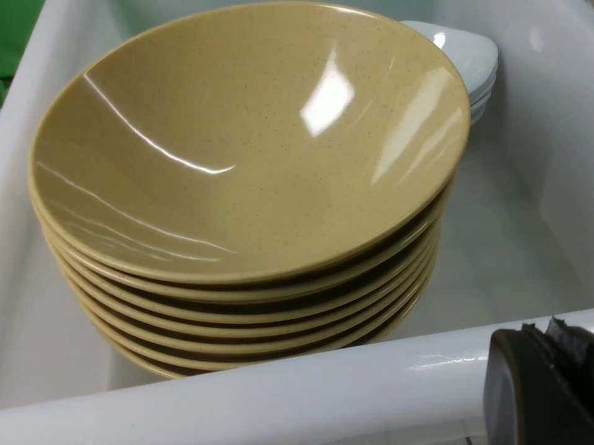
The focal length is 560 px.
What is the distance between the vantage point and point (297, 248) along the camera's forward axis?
12.67 inches

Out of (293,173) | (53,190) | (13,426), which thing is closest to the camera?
(13,426)

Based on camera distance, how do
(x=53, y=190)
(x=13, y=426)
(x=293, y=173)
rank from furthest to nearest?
1. (x=293, y=173)
2. (x=53, y=190)
3. (x=13, y=426)

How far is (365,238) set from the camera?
0.723 feet

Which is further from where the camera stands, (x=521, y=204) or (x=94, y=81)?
(x=521, y=204)

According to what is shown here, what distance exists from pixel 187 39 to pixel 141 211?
116 mm

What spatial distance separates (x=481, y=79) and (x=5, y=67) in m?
0.500

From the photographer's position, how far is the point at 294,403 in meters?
0.204

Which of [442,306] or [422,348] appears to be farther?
[442,306]

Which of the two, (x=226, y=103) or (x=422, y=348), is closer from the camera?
(x=422, y=348)

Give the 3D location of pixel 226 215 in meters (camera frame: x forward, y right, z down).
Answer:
(0.350, -0.044, -0.004)

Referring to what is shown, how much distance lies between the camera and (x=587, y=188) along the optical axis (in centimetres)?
36.7

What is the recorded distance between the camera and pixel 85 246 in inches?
9.31

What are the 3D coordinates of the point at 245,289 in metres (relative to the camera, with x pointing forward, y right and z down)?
(0.223, -0.021, 0.027)

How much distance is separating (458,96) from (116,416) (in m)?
0.213

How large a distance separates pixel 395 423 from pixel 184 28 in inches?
10.68

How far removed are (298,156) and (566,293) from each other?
0.210m

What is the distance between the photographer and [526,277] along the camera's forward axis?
396mm

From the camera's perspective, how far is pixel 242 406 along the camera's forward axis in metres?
0.205

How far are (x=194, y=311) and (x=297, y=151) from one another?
0.164 metres

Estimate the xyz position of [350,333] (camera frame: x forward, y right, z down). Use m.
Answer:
(0.258, 0.025, 0.052)

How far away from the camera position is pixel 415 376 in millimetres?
205

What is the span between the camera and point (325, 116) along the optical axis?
36.5 cm
